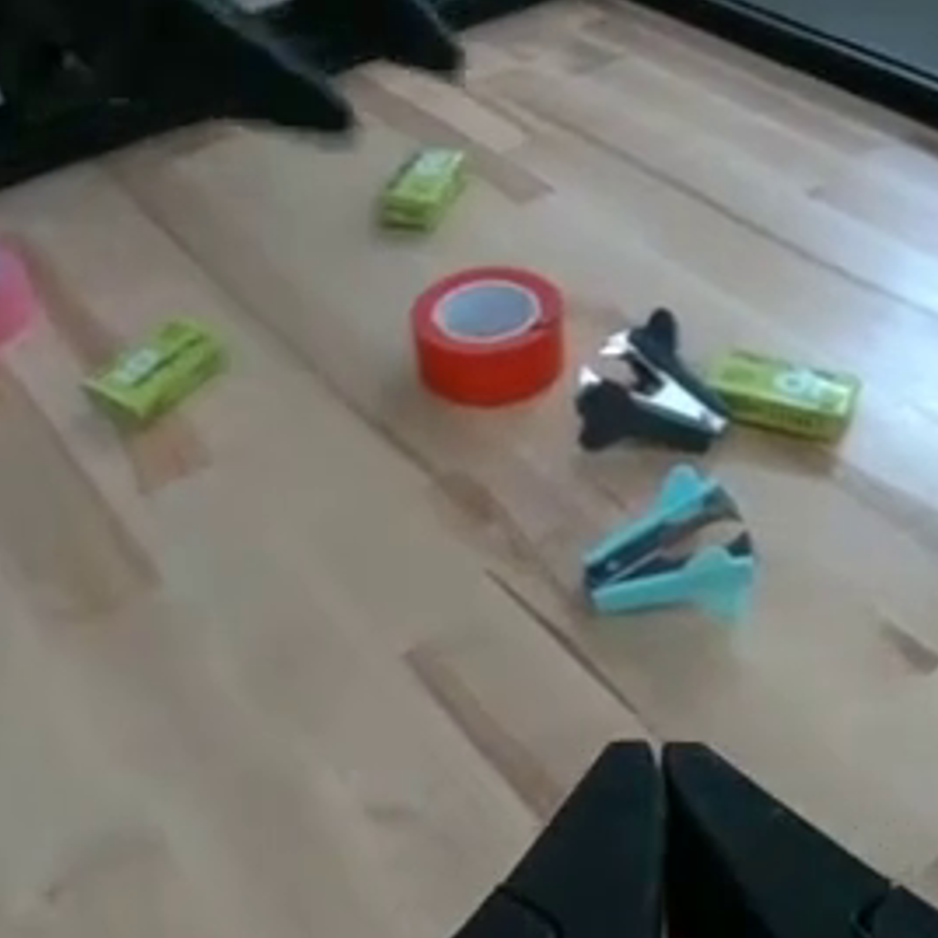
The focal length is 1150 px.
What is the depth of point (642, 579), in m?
0.371
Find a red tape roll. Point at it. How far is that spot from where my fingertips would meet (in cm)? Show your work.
Where the fingertips would meet: at (682, 807), depth ≈ 10.9 cm
Red tape roll: at (488, 313), depth ≈ 46.4 cm
Forward = object depth − fingertip depth = 46.4 − 10.9 = 35.5 cm
Right of the fingertips ≈ -4.4 cm
Down from the fingertips ≈ -14.0 cm
Total distance = √(forward² + right² + down²) = √(35.5² + (-4.4)² + (-14.0)²) = 38.4 cm
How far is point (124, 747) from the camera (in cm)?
34.8
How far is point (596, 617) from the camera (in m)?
0.374
